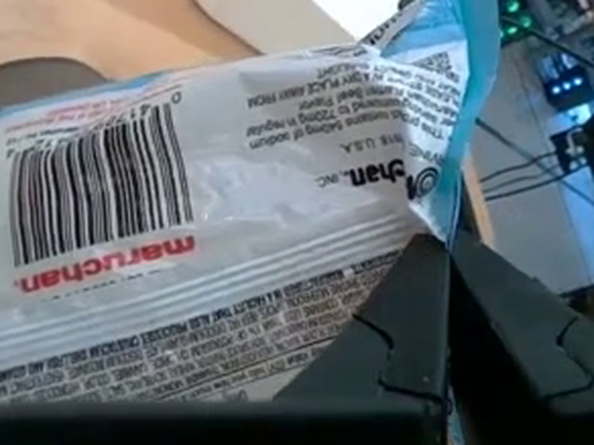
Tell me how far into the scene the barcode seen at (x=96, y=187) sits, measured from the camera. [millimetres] Approximately 109 mm
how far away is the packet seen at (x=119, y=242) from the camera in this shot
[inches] Approximately 4.2 in
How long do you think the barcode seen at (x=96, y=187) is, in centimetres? Approximately 2.9 cm
